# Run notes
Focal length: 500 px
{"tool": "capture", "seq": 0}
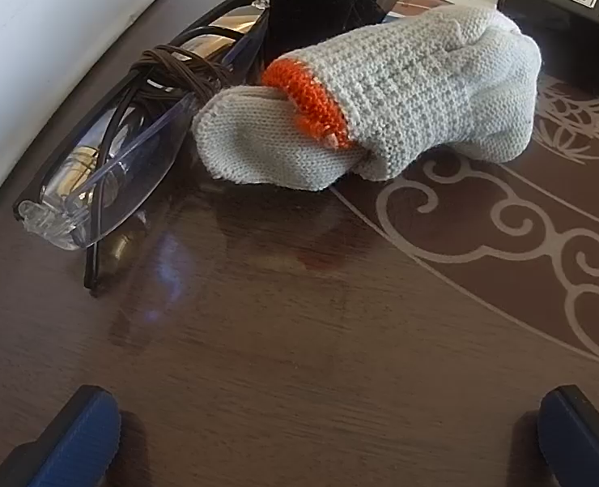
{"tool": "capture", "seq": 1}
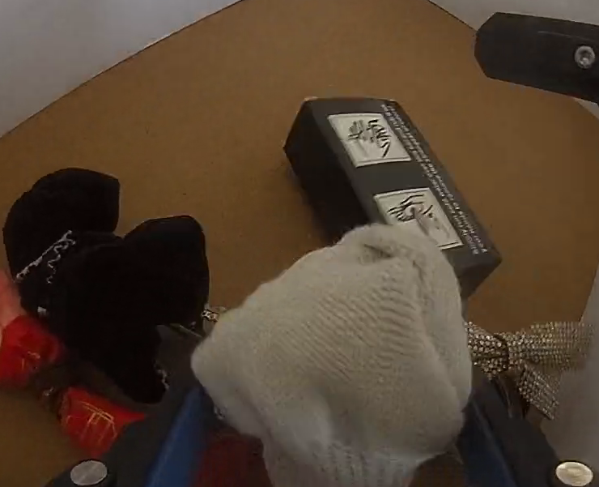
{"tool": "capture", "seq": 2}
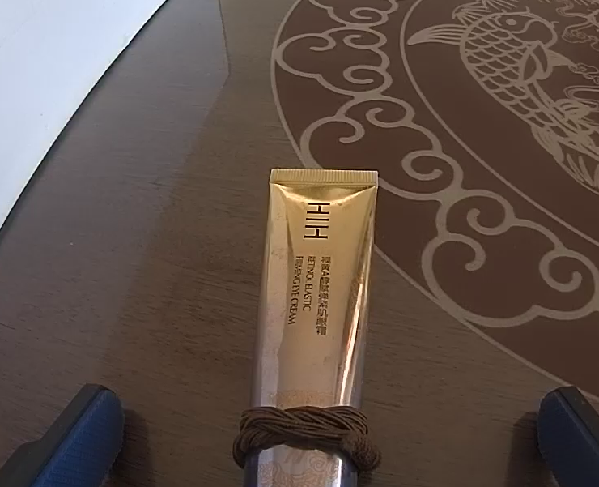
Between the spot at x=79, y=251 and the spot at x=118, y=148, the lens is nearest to the spot at x=79, y=251.
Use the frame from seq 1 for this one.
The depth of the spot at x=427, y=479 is eighteen centimetres.
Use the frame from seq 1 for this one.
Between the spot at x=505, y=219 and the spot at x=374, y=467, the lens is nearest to the spot at x=374, y=467.
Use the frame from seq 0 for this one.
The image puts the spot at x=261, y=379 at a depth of twelve centimetres.
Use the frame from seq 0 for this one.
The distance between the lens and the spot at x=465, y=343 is thirteen centimetres.
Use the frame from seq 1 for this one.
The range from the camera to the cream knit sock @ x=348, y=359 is nine centimetres.
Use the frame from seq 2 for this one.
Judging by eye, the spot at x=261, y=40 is twenty-one centimetres from the camera.
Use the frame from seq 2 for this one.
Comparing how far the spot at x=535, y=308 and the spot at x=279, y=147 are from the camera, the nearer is the spot at x=535, y=308.
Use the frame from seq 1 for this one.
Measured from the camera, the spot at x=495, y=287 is twenty-four centimetres away.
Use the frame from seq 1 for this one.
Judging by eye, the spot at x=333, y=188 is twenty-two centimetres from the camera.
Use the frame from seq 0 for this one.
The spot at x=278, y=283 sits fourteen centimetres from the camera.
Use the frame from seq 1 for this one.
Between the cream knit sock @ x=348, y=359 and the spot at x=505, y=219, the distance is twenty-one centimetres.
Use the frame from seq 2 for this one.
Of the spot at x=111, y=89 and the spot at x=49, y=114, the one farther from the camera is the spot at x=111, y=89.
